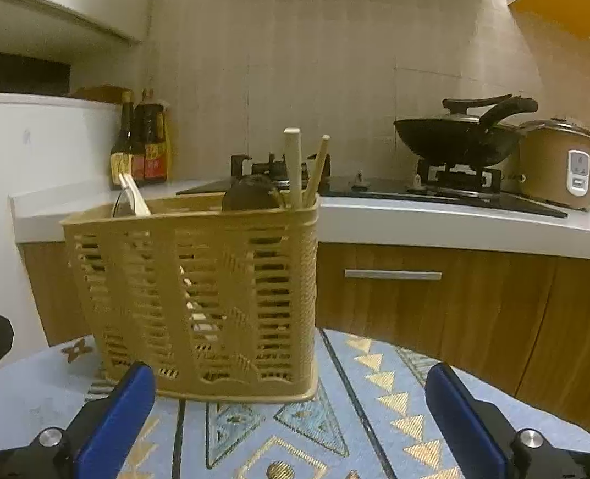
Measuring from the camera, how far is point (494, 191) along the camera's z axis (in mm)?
673

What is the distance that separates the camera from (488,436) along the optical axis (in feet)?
0.208

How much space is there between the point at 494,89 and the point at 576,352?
0.840 meters

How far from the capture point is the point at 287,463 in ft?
0.596

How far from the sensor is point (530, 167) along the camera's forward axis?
2.628 ft

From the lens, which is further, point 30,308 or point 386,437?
point 30,308

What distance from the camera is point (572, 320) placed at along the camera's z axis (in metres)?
0.473

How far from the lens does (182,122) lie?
1.028m

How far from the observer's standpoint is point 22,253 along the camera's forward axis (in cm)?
53.3

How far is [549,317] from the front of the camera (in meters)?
0.477

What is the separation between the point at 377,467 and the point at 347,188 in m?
0.477

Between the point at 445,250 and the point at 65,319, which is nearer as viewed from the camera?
the point at 445,250

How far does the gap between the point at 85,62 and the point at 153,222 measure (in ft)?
4.031

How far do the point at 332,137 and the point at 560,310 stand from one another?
780 mm

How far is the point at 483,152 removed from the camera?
2.072 ft

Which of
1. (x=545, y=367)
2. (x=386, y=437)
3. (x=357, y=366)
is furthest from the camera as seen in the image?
(x=545, y=367)

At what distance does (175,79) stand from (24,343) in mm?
898

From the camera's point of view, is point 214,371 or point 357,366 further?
point 357,366

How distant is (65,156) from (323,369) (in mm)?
771

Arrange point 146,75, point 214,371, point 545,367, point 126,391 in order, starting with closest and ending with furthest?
point 126,391 → point 214,371 → point 545,367 → point 146,75

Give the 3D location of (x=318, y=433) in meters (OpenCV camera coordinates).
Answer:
(0.017, 0.134, 0.208)

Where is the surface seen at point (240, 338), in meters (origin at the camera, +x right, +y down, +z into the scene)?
(-0.038, 0.067, 0.224)

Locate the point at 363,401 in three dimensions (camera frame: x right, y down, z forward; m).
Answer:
(0.054, 0.124, 0.237)
